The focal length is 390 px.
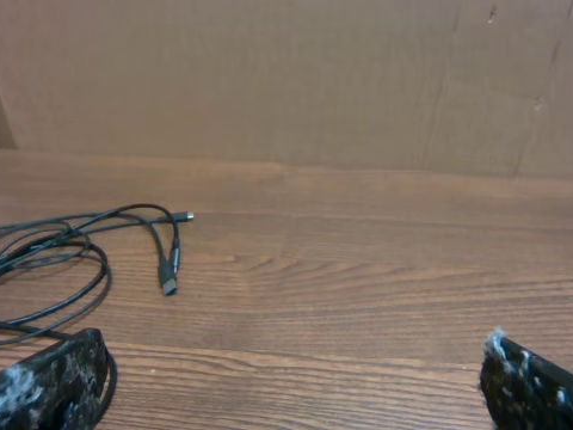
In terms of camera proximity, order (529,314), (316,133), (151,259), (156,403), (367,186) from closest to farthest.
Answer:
(156,403), (529,314), (151,259), (367,186), (316,133)

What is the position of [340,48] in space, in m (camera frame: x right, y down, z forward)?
(0.076, -0.232, 0.536)

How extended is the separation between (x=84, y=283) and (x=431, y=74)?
506mm

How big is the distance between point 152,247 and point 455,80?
46.3cm

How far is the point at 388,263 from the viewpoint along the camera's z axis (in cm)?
40.0

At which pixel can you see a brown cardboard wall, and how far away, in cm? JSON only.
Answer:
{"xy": [310, 83], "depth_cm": 56.2}

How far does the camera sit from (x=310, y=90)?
0.57m

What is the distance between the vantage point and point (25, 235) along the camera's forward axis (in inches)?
17.11

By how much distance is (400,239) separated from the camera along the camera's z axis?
0.44 meters

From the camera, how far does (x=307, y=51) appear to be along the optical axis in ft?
1.78

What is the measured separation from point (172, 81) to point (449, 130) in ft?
1.38

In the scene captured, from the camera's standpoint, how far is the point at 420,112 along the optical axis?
56.9cm

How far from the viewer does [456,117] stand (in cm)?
56.7

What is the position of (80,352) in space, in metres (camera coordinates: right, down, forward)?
(-0.045, 0.030, 0.085)

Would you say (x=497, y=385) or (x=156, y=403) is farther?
(x=156, y=403)

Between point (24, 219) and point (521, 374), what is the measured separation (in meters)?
0.53

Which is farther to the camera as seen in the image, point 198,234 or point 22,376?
point 198,234

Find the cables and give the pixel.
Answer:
(48, 269)

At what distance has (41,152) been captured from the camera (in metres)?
0.65
